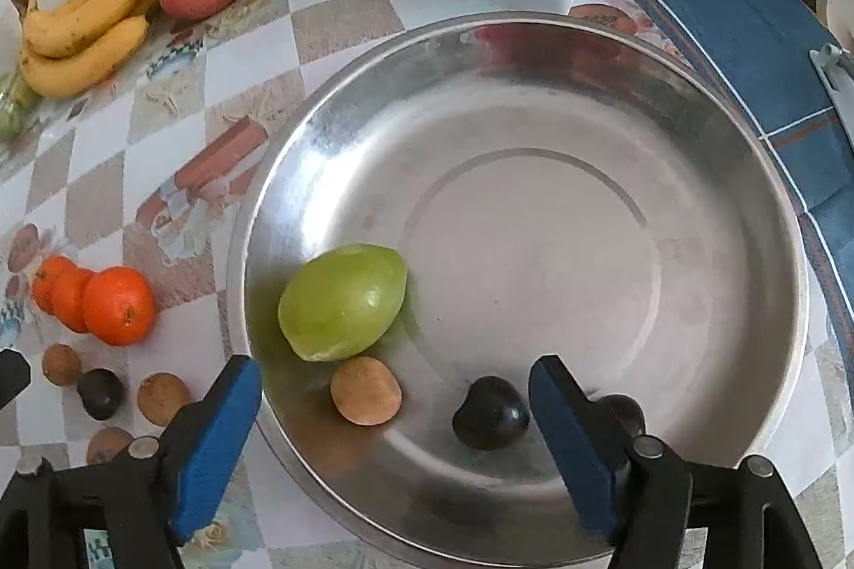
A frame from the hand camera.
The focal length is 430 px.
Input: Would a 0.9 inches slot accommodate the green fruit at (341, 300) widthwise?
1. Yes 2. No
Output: 2
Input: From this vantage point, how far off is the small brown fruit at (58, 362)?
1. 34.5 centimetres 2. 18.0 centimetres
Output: 2
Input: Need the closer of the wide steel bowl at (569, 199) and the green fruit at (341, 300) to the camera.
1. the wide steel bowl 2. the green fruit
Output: 2
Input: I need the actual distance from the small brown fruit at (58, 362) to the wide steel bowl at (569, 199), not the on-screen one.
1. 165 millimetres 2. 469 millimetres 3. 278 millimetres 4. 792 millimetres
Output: 3
